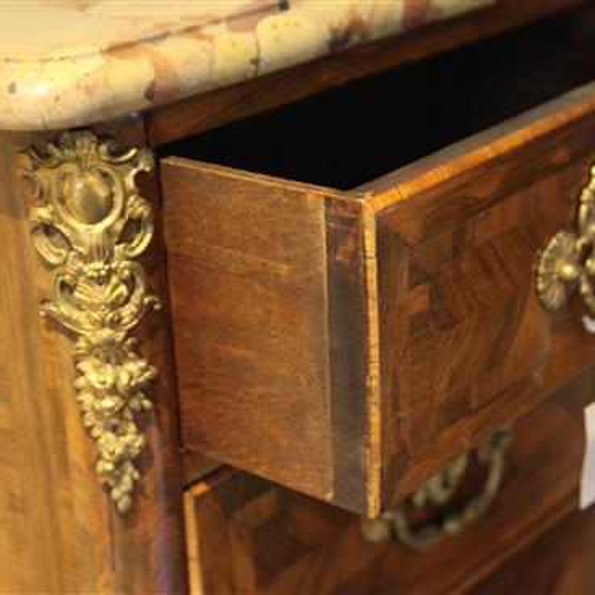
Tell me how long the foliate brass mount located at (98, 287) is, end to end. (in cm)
17.4 cm.
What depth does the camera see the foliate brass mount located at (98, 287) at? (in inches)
38.9 in.
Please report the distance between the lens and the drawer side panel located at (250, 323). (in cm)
101.1 cm.
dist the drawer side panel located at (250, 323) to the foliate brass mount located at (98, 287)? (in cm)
7.4 cm.
